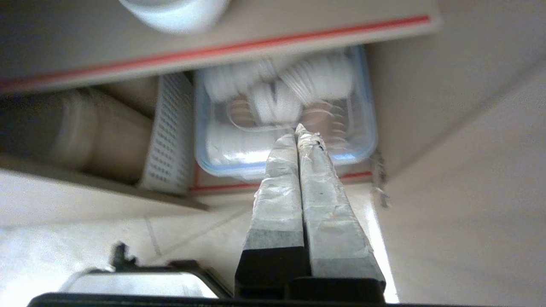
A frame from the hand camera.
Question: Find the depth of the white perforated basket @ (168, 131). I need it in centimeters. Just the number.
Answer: 59.0

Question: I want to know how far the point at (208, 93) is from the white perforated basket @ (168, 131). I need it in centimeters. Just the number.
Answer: 13.8

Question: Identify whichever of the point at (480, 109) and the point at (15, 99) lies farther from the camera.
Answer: point at (15, 99)

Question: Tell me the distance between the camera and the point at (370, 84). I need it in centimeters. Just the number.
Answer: 47.5

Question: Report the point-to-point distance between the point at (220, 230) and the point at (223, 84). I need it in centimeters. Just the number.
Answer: 40.1

